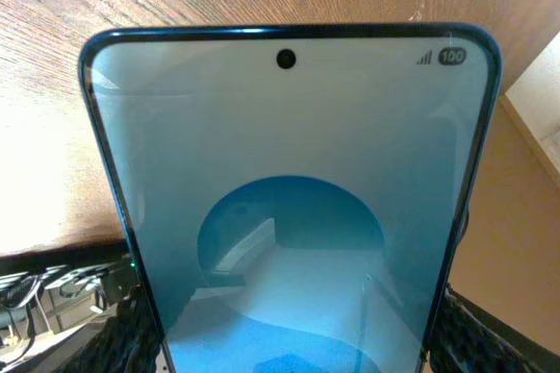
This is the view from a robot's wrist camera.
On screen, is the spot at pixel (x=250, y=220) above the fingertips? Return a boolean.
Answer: true
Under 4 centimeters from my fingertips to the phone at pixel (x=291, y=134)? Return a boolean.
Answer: false
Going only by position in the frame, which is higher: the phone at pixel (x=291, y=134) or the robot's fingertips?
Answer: the phone at pixel (x=291, y=134)
